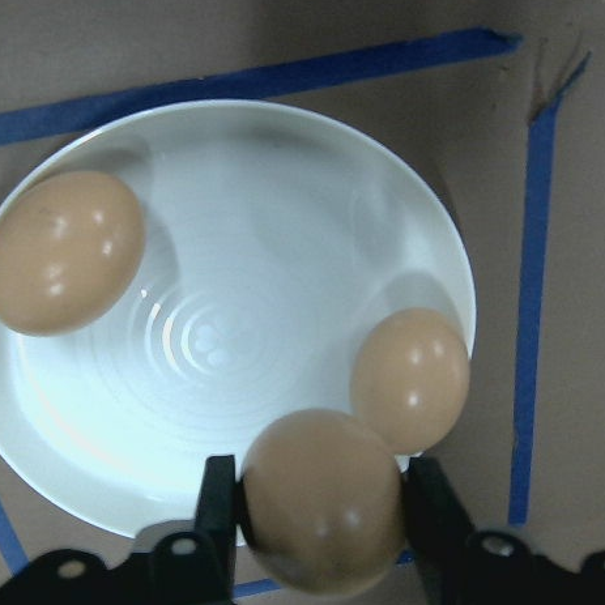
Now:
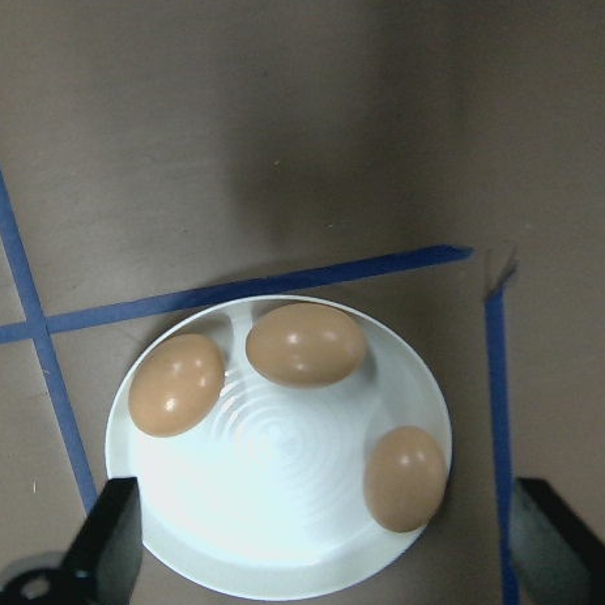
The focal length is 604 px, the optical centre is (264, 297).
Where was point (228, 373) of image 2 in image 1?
[148, 235]
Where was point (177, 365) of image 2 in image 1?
[62, 219]
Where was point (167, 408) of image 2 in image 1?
[50, 289]
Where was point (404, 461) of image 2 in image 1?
[415, 359]
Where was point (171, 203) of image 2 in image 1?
out of view
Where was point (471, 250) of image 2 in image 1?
[518, 38]
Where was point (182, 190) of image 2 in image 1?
out of view
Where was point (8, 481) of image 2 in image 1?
out of view
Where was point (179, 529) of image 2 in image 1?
[87, 463]
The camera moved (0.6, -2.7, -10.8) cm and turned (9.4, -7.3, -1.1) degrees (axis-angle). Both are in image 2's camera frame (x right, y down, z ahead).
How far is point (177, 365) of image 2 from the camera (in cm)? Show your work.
In image 1: (62, 219)
Lens distortion: small
With the camera's turn undone = (62, 219) rotated by (-9.4, 7.3, 1.1) degrees = (146, 317)
Parallax in y = 317 - 365 = -48 px
Pixels from centre = 317 - 297 = 20 px
Depth = (focal length × move down - pixels from centre × move ahead) / parallax = (604 × (-2.7) - 20 × (-10.8)) / (-48) = (-1630.8 - (-216)) / (-48) = -1414.8 / (-48) = 29.5 cm
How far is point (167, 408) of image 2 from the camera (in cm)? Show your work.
In image 1: (50, 289)
Lens distortion: small
With the camera's turn undone = (50, 289) rotated by (-9.4, 7.3, 1.1) degrees = (131, 384)
Parallax in x = 131 - 167 = -36 px
Pixels from centre = 131 - 264 = -133 px
Depth = (focal length × move right - pixels from centre × move ahead) / parallax = (604 × 0.6 - (-133) × (-10.8)) / (-36) = (362.4 - 1436.4) / (-36) = -1074 / (-36) = 29.8 cm
